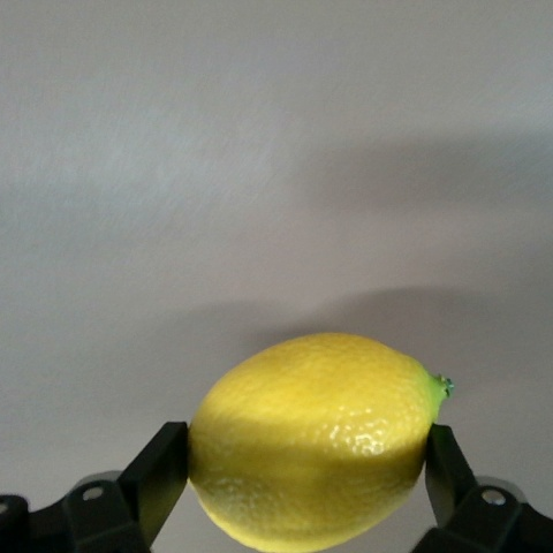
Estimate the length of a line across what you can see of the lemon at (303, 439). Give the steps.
Real size ~ 7.1 cm
Edges: (209, 392), (408, 491)
Size in the image = sqrt((408 - 209)**2 + (491 - 392)**2) = 222 px
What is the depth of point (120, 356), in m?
0.218
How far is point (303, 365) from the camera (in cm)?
14.4
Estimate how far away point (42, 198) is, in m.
0.198
